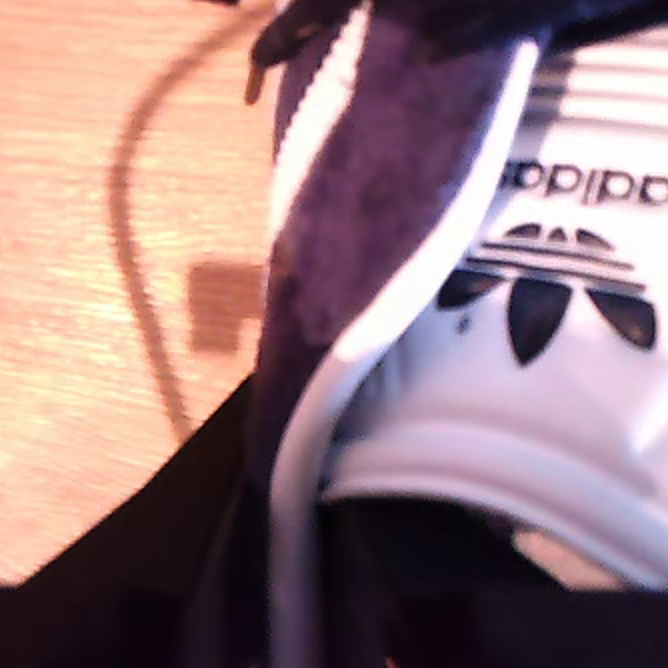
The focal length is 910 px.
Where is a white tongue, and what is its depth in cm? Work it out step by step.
Position in the image: (619, 331)
Opposite edges: (610, 566), (660, 30)
Size in pixels = √((660 - 610)² + (566 - 30)²) = 538 px
Real size ≈ 4.8 cm
Depth = focal length × real size / size in pixels = 910 × 4.8 / 538 = 8.1 cm
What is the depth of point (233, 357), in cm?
17.8
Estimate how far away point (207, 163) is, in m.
0.174
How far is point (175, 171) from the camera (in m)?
0.176
